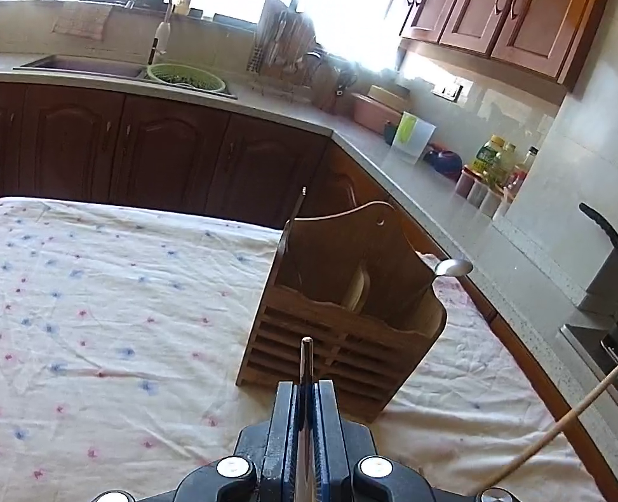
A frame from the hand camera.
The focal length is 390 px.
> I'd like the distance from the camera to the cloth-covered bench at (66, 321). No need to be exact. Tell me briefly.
About 32 cm.
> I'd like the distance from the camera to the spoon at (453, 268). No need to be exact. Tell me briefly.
About 33 cm.
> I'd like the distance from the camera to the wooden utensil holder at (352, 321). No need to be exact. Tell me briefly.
About 30 cm.
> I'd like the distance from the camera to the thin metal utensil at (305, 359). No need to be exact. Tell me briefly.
About 14 cm.
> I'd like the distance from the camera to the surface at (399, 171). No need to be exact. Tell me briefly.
About 114 cm.
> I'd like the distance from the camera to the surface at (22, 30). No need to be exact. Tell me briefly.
About 118 cm.
